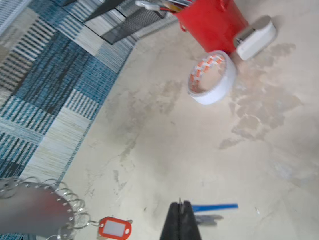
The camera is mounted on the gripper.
Question: How far to go forward till I'm level with the blue-tagged key located at x=213, y=207? Reply in plain English.
Answer: Approximately 9.9 centimetres.

Question: Is the red tag located at x=114, y=227 rightward of where the gripper currently is? Answer yes or no.
Answer: no

Question: What is the depth gap between the gripper fingertips and the red tag located at x=114, y=227, along the approach direction only? Reply in plain English.
Answer: Approximately 10.2 centimetres.

Question: vertical distance from gripper axis to the red tag located at x=114, y=227 (end-effector frame)? Reply in plain English.
Answer: 17.3 centimetres down in the wrist view.

